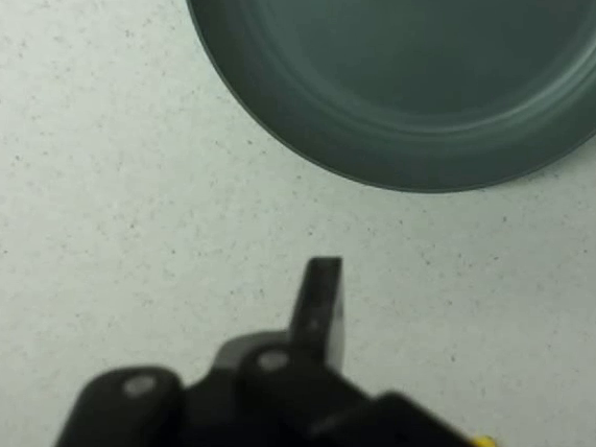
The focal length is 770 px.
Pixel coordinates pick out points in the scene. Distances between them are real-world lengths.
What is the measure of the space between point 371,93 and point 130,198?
0.531 ft

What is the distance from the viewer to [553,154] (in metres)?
0.404

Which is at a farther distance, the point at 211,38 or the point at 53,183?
the point at 53,183

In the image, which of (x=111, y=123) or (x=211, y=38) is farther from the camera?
(x=111, y=123)

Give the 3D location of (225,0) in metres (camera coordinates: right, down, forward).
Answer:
(-0.037, -0.118, 0.407)

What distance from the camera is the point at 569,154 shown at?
43.4 cm

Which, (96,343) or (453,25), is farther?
(96,343)

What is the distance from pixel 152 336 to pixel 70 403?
8.7cm

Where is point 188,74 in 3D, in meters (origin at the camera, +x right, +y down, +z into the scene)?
(-0.061, -0.084, 0.440)

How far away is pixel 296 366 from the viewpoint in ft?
0.383

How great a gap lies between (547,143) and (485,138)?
35 mm

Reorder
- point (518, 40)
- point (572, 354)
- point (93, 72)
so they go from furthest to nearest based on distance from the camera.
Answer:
point (572, 354) > point (93, 72) > point (518, 40)

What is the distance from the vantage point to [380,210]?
1.525 feet

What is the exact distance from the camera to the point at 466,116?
42.7 centimetres

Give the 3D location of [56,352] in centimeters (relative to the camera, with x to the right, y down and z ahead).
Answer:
(-15.9, 8.6, 54.5)

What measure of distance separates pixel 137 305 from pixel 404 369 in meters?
0.181

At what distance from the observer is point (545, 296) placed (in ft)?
1.577

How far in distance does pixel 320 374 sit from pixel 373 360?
1.359 feet

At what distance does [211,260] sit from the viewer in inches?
19.50

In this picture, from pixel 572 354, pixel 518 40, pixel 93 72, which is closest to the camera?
pixel 518 40

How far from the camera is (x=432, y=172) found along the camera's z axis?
423 millimetres

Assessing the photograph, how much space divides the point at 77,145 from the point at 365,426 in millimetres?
406

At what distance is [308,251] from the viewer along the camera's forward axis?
484mm
